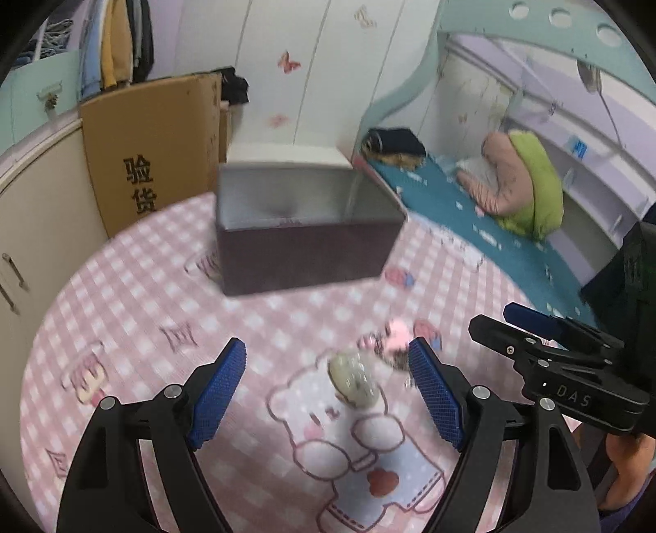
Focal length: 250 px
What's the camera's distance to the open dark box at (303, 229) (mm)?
Maybe 163 millimeters.
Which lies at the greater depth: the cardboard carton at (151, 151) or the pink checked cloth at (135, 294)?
the cardboard carton
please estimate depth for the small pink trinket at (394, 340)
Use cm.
That's 19.1 centimeters.
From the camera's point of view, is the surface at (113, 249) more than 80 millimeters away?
yes
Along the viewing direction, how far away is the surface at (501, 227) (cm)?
The surface at (501, 227) sits about 114.8 centimeters away.
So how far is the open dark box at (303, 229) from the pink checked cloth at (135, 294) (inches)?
Estimated: 6.0 inches.
